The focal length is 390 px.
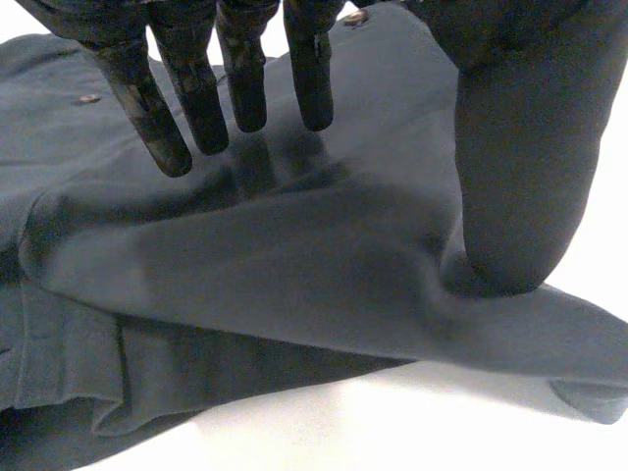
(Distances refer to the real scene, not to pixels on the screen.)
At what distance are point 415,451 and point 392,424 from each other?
0.021m

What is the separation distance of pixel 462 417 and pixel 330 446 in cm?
9.1

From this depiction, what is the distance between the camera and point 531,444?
24.7cm

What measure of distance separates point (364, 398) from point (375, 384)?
0.013 m

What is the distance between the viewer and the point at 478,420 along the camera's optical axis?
25.5 centimetres

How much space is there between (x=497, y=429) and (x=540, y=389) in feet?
0.150

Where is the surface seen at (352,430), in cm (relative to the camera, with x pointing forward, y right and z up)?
(25.1, 2.5, -12.5)

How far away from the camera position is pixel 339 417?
0.837ft

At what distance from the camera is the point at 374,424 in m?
0.253

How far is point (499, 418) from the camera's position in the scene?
0.256 metres

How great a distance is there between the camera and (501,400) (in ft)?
0.862

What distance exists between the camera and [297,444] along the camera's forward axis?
245 mm

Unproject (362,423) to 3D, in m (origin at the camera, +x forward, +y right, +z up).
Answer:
(0.253, 0.031, -0.122)

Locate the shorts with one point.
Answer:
[295,255]

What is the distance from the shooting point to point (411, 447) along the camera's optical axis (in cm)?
24.5
